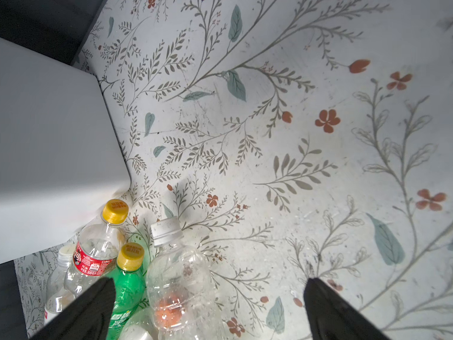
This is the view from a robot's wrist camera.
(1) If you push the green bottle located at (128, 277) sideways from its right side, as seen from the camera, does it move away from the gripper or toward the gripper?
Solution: away from the gripper
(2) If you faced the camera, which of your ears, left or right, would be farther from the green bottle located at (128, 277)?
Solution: left
